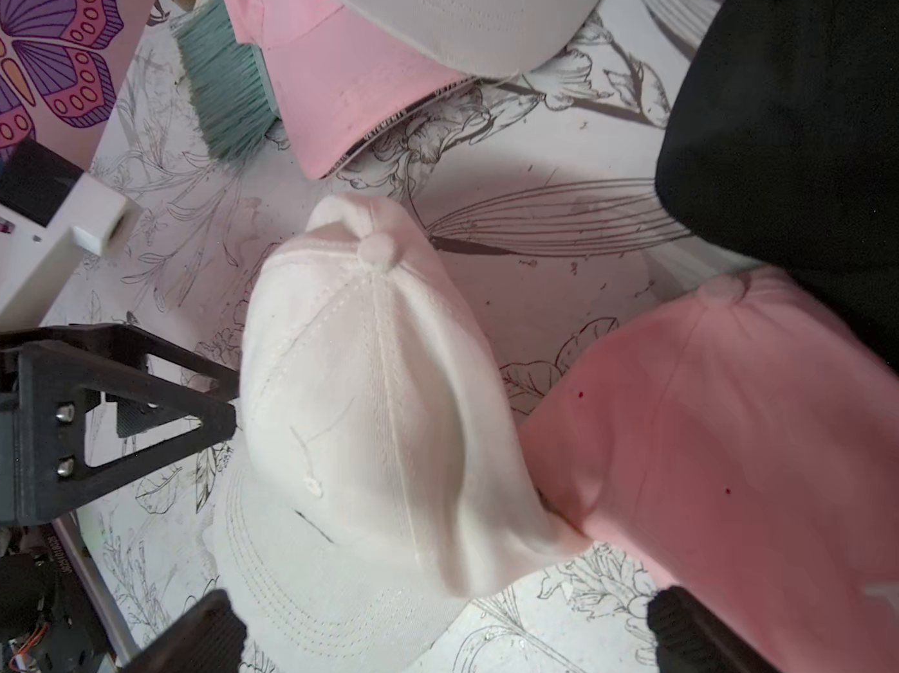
Prompt: With a depth crop keeping only points closer than some threshold, which of the cap at pixel (383, 516) or the brim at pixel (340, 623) could be kept while the other is removed?
Response: The cap

Prompt: Would it be correct to say the brim sits farther from the lens than the cap at pixel (383, 516)?
Response: Yes

